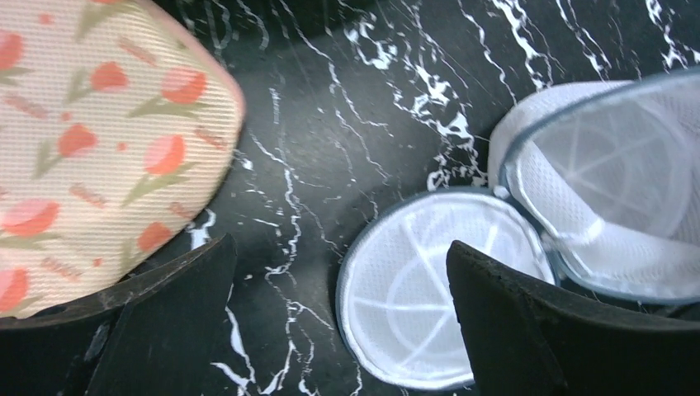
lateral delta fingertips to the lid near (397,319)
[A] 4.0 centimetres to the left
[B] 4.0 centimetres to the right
B
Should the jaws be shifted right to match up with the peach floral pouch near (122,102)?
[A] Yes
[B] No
B
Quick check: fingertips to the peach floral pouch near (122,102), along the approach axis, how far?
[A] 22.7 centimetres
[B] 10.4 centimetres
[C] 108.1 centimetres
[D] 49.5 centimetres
B
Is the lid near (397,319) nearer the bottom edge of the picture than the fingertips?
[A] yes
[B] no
A
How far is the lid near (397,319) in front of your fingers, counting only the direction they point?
1.6 centimetres
